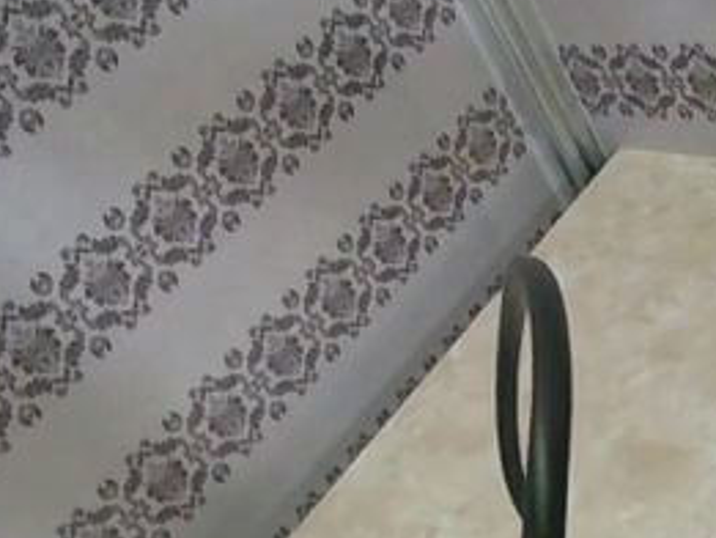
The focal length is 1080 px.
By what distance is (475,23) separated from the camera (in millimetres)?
849

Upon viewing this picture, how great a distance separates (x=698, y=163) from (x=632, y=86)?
0.260 ft

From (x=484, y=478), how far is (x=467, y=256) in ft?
0.80

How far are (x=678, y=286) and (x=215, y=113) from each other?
0.34 meters

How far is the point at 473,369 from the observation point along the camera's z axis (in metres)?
0.78

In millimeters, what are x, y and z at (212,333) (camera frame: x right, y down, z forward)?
(-98, 45, 762)

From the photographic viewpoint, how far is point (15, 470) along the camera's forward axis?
0.69m

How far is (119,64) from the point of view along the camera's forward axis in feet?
2.28

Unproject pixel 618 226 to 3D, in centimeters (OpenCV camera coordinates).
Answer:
(20.1, -3.3, 81.9)

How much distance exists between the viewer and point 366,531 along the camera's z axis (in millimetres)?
718

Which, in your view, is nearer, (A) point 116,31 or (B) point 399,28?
(A) point 116,31

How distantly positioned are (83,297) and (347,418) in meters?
0.23

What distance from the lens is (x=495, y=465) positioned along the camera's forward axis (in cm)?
69.9

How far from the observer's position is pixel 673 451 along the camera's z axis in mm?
625

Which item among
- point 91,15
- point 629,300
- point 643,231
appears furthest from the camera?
point 643,231

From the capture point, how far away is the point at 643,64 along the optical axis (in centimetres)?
80.2

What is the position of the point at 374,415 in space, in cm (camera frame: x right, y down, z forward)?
(1.4, 11.5, 85.2)

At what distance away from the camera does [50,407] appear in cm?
70.2

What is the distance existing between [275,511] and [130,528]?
4.42 inches

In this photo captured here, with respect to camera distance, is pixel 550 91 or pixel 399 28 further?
pixel 550 91

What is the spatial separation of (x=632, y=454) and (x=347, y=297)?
26.7 cm

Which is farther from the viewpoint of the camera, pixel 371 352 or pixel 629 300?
pixel 371 352

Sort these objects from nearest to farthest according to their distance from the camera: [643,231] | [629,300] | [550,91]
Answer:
[629,300], [643,231], [550,91]
